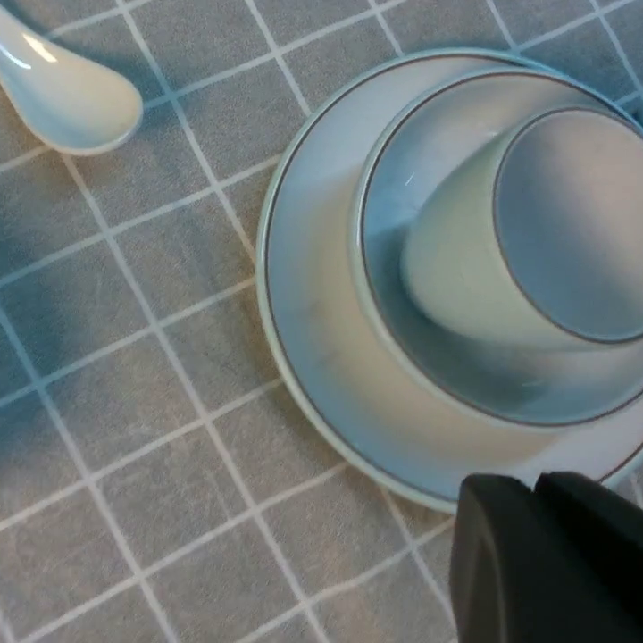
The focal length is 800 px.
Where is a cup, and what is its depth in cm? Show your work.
Position in the image: (547, 248)
Endpoints: (534, 348), (562, 106)
Span in the image = √((562 − 534)² + (348 − 106)²) = 244 px
True span ≈ 7.1 cm
Distance = focal length × true span ÷ span in the image = 800 × 7.1 ÷ 244 = 23.3 cm
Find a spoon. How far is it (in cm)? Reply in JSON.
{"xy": [79, 104], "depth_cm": 28.4}
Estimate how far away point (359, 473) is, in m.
0.303
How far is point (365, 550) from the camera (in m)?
0.300
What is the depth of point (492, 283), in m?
0.236
